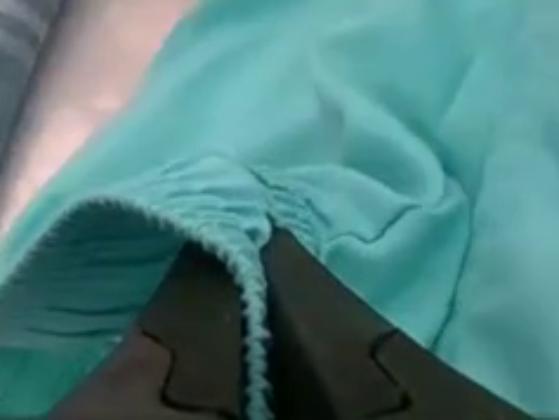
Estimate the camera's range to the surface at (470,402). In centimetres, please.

I'd say 6.5 centimetres.

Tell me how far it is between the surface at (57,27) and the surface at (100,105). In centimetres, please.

It's about 5.0 centimetres.

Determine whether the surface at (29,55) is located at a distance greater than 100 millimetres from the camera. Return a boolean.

true

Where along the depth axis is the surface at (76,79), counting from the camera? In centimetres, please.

Its depth is about 33.1 centimetres.

